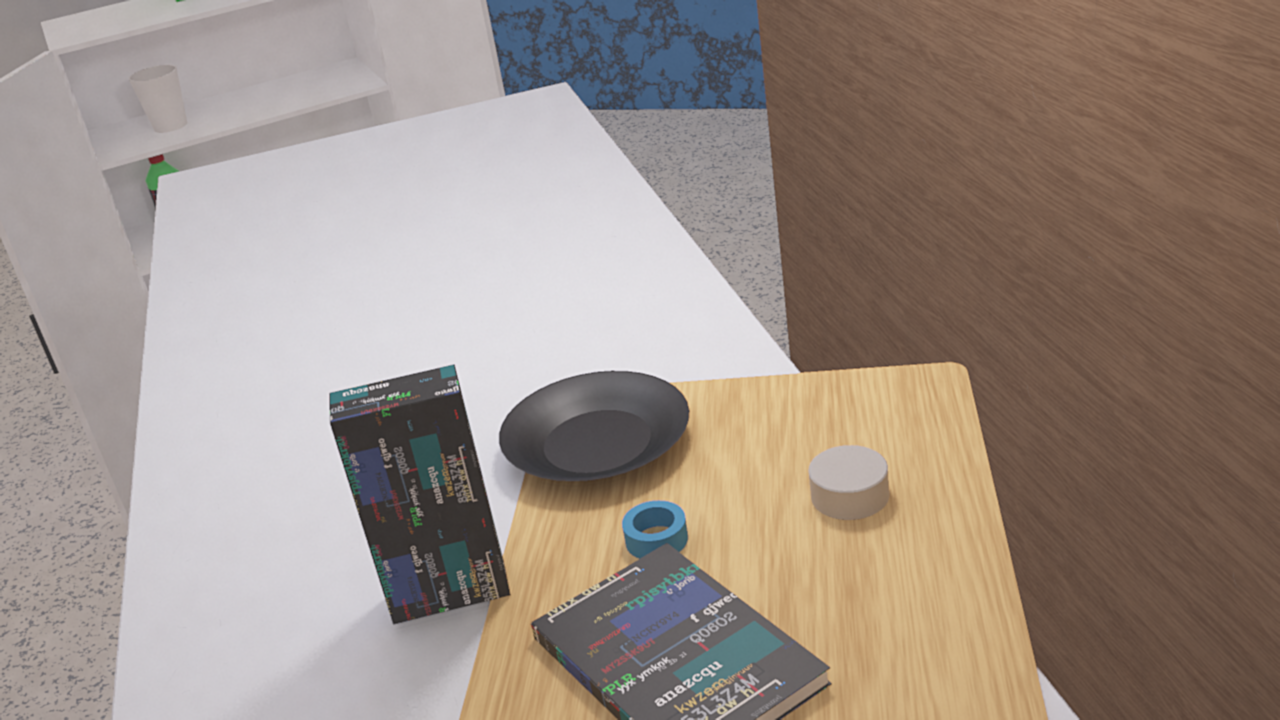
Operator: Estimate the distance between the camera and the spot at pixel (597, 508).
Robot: approx. 1.033 m
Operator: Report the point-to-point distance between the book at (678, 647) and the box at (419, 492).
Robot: approx. 0.205 m
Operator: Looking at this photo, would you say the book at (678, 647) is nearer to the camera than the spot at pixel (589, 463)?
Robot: yes
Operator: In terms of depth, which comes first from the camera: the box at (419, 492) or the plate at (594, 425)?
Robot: the box
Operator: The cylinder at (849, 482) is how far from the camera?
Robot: approx. 0.972 m
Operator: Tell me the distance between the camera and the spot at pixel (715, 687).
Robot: approx. 0.832 m
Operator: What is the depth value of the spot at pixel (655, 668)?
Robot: approx. 0.854 m
